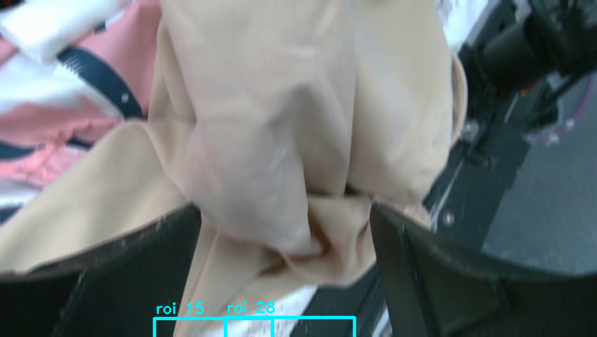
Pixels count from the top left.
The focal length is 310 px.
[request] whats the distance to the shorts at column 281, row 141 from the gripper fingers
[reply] About 0.04 m straight-line.
